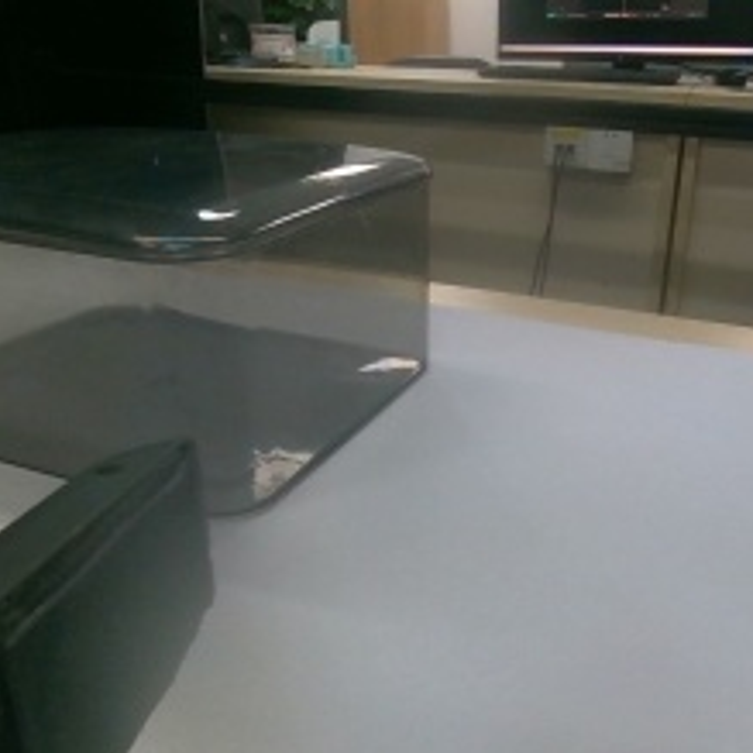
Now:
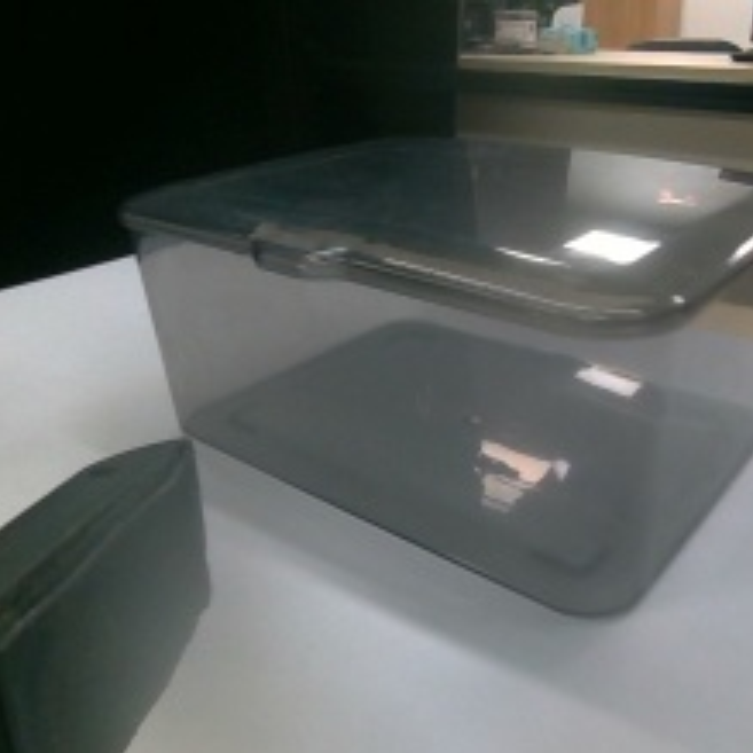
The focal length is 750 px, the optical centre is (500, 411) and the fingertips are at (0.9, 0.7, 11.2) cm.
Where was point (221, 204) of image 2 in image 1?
out of view
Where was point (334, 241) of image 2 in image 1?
out of view
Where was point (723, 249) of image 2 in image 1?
[312, 198]
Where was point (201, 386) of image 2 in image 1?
out of view
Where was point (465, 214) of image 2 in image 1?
[94, 177]
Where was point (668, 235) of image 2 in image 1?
[264, 187]
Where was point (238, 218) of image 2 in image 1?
out of view
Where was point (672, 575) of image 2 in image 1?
[311, 481]
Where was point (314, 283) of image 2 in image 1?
out of view
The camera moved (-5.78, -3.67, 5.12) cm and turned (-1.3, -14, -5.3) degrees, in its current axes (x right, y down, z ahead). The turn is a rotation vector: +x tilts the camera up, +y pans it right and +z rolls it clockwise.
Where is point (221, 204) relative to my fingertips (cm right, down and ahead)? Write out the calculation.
Match in image 1: out of view, so can't triangulate
Depth by eye ~ 26.7 cm
Right of the camera = (x - centre x) * depth / focal length = (221 - 500) * 26.7 / 750 = -9.9 cm
Down from the camera = (y - centre y) * depth / focal length = (204 - 411) * 26.7 / 750 = -7.4 cm
Offset = (right, down, depth) - fingertips = (-9.9, -7.4, 26.7) - (0.9, 0.7, 11.2) = (-10.8, -8.1, 15.5) cm
Between the fingers? no
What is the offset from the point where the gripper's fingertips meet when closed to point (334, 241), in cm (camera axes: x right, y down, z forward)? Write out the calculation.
Match in image 1: out of view, so can't triangulate
Depth by eye ~ 22.7 cm
Right of the camera = (x - centre x) * depth / focal length = (334 - 500) * 22.7 / 750 = -5.0 cm
Down from the camera = (y - centre y) * depth / focal length = (241 - 411) * 22.7 / 750 = -5.1 cm
Offset = (right, down, depth) - fingertips = (-5.0, -5.1, 22.7) - (0.9, 0.7, 11.2) = (-5.9, -5.8, 11.5) cm
Between the fingers? no
